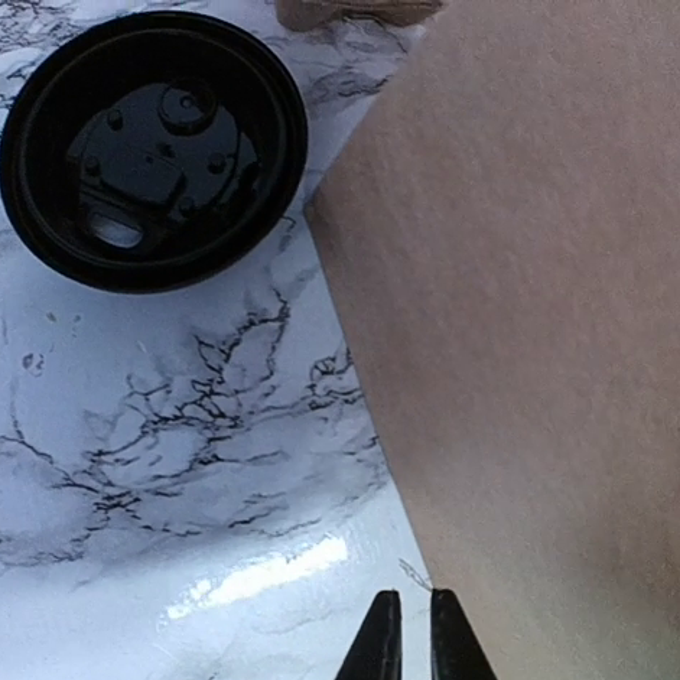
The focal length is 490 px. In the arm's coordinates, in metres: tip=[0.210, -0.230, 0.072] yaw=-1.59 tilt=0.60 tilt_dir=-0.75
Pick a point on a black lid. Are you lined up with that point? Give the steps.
Black lid: pixel (153, 150)
Where the gripper would land if it went straight down: (334, 519)
Offset right in the picture ≈ -0.057 m
Offset up in the picture ≈ 0.115 m
Picture right, in the arm's axes = (cos(yaw), sin(yaw)) = (cos(-1.59), sin(-1.59)) = (-0.019, -1.000)
Picture up, in the arm's axes = (-sin(yaw), cos(yaw)) = (1.000, -0.019)
Move = offset right * picture right + offset up * picture up = -0.057 * (-0.019, -1.000) + 0.115 * (1.000, -0.019) = (0.116, 0.055) m
New position = tip + move = (0.210, -0.230) + (0.116, 0.055) = (0.326, -0.175) m
Length of the move = sqrt(0.116^2 + 0.055^2) = 0.128 m
Lined up (within 0.02 m)? 0.128 >= 0.02, so no
